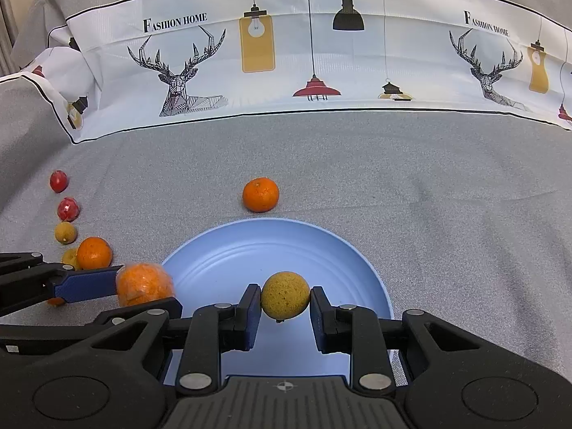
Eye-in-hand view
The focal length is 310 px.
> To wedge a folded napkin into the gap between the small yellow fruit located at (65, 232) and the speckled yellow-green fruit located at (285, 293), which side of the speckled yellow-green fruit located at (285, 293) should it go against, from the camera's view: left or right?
left
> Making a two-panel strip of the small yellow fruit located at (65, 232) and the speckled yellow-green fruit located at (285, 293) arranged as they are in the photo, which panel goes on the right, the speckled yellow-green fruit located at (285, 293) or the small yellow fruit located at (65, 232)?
the speckled yellow-green fruit
